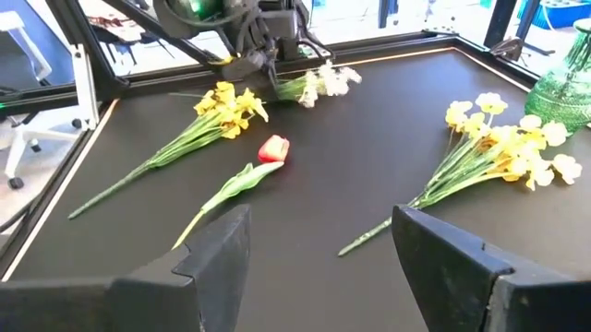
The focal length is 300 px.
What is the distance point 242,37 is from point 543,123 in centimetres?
40.7

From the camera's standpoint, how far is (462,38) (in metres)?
0.652

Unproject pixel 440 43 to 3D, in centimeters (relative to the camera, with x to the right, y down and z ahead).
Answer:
(30.4, -27.2, 65.9)

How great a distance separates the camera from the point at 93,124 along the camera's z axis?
511 mm

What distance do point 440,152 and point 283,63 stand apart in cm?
36.4

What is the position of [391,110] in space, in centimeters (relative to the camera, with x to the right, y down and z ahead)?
(14.2, -9.0, 47.8)

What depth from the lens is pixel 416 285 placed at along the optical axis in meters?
0.089

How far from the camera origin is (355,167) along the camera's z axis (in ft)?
1.245

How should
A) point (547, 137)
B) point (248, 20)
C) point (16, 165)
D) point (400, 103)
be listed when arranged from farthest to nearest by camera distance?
point (16, 165) > point (400, 103) > point (248, 20) > point (547, 137)

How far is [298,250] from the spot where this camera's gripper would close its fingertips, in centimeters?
19.5

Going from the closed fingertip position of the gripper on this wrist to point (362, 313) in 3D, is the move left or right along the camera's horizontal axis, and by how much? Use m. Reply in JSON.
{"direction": "right", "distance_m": 0.038}

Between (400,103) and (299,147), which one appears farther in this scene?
(400,103)

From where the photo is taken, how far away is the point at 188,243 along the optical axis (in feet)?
0.244

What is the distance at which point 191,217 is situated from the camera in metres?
0.337

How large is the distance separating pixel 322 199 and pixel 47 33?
2951 mm

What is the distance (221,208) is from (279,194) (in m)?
0.069

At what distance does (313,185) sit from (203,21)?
0.259m

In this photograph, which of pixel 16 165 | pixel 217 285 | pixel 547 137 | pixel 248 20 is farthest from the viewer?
pixel 16 165

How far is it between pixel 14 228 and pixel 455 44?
2.678 ft

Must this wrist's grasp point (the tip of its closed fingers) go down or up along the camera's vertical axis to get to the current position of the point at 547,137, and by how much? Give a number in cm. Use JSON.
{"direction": "up", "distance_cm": 5.2}

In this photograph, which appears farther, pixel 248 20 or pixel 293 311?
pixel 248 20

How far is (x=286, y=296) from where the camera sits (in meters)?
0.258

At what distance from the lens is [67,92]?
600 mm

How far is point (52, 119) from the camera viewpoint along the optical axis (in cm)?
217.3

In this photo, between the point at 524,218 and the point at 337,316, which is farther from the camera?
the point at 524,218

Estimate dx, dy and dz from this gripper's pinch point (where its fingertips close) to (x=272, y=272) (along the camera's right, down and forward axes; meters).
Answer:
(-0.038, 0.079, 0.168)

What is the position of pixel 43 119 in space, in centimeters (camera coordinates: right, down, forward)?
(-190.3, -34.8, 218.2)
